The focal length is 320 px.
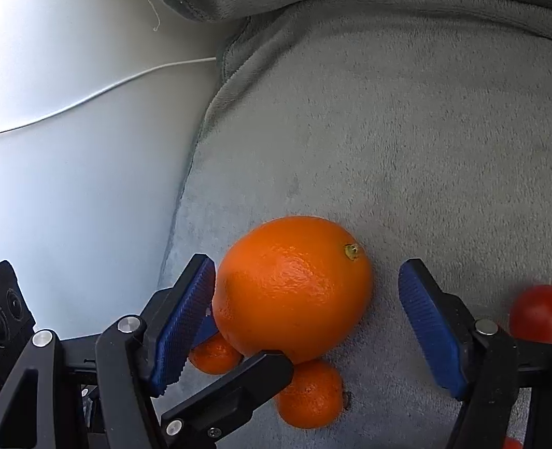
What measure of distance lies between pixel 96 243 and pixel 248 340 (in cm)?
18.3

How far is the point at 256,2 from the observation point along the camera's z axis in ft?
0.532

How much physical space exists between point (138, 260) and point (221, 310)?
0.173 meters

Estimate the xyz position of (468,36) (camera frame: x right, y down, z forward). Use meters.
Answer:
(0.092, -0.088, 0.112)

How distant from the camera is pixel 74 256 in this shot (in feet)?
0.749

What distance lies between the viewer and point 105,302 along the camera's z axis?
0.261 meters

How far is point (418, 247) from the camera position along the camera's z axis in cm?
12.8

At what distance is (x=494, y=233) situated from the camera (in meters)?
0.105

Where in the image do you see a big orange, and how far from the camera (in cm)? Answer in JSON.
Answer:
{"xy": [291, 288], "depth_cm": 11.8}

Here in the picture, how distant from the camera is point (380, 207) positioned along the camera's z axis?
0.143m

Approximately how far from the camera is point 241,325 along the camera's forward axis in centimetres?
12.6

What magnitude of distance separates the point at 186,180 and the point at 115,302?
135 mm

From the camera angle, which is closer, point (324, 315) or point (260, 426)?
point (324, 315)

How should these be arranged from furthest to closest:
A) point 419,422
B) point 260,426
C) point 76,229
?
point 76,229 → point 260,426 → point 419,422

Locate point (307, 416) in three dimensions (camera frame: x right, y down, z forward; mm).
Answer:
(12, 89, 128)

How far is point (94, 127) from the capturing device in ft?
0.692

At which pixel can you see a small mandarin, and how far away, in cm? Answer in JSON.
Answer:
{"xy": [309, 394], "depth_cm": 12.9}

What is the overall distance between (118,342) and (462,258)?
0.124 metres

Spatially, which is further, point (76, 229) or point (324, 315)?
point (76, 229)
